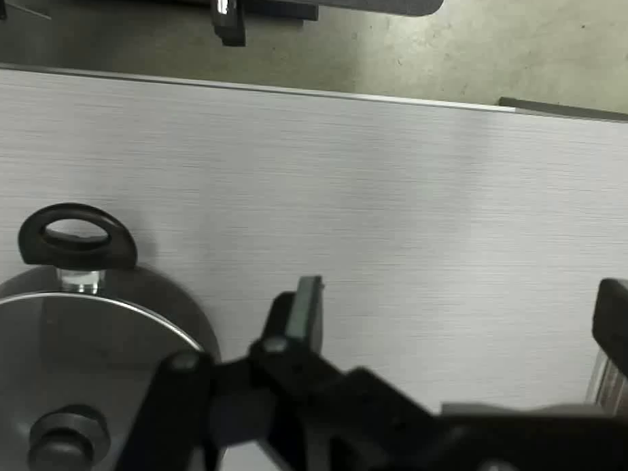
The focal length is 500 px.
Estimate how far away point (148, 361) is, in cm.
42.6
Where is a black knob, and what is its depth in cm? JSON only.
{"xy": [61, 450], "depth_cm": 37.1}
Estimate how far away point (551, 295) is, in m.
0.62
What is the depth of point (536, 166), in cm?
55.5
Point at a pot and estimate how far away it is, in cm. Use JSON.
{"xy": [43, 362], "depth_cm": 41.3}
